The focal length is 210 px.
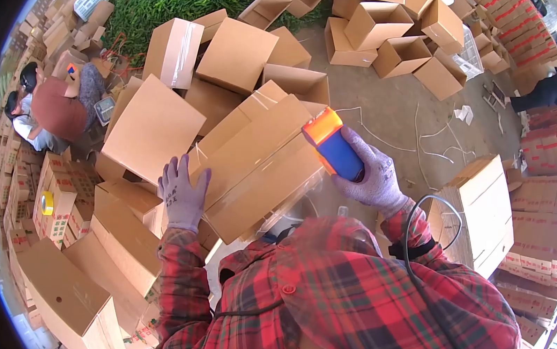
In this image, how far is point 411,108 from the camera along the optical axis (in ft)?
4.238

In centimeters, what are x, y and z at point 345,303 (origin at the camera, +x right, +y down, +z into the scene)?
(6.8, 13.9, 19.0)

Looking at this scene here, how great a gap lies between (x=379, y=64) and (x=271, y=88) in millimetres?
949

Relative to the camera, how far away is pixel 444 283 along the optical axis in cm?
16.6

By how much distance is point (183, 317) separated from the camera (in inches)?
10.57

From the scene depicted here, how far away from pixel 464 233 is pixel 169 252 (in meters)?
0.951

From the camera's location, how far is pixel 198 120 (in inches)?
31.45

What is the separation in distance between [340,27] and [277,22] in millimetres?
531

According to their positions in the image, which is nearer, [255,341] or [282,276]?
[255,341]

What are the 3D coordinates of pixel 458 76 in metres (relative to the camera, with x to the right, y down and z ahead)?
(1.297, -0.739, 1.037)

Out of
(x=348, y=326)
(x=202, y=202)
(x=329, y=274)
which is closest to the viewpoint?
(x=348, y=326)

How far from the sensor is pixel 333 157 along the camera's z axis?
1.069ft

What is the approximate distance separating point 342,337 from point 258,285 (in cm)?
12.8

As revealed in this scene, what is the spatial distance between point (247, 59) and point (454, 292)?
1.119 m

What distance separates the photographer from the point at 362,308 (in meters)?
0.178

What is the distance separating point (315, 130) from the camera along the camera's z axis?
323 mm

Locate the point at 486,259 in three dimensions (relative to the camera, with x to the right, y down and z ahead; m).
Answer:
(0.894, 0.382, 0.542)

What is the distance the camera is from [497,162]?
58.1 cm

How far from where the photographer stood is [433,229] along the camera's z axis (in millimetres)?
739

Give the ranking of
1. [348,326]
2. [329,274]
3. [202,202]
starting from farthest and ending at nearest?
[202,202] > [329,274] > [348,326]

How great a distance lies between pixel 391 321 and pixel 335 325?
57 millimetres

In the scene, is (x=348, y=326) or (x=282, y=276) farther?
(x=282, y=276)
